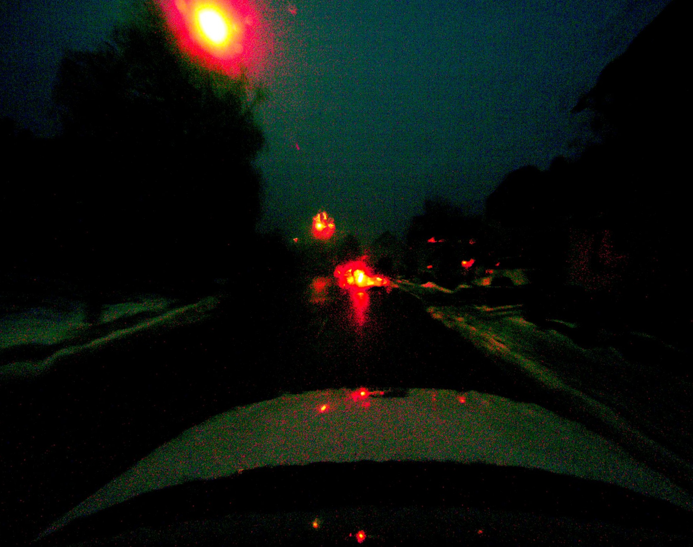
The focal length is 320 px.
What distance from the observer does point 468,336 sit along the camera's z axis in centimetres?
655

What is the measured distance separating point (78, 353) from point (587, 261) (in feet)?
46.8

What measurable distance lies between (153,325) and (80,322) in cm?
155

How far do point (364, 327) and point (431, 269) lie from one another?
3443 centimetres

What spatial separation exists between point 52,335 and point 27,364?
7.44 ft

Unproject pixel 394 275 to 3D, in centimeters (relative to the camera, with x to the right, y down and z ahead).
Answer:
(553, 15, 3469)

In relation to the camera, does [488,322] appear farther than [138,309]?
No

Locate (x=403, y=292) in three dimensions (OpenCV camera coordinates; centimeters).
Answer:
(351, 108, 1862)

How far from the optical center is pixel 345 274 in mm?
35418

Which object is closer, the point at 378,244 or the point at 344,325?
the point at 344,325

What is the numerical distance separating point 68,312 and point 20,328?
193cm

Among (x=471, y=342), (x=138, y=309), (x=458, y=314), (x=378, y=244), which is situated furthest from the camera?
(x=378, y=244)

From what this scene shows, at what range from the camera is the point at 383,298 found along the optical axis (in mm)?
15210

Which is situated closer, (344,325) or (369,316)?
(344,325)

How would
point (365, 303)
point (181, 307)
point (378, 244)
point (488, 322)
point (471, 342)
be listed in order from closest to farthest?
1. point (471, 342)
2. point (488, 322)
3. point (181, 307)
4. point (365, 303)
5. point (378, 244)

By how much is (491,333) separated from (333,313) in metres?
5.68

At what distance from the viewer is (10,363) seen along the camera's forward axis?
18.1 ft

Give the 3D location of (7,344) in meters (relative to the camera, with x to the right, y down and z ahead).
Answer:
(-5.89, 1.22, 6.42)

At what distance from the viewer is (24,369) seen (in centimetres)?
516

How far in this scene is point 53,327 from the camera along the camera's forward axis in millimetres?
7728

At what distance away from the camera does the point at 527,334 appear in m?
6.47

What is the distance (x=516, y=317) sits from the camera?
8645mm

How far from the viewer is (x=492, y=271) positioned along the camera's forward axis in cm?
1229
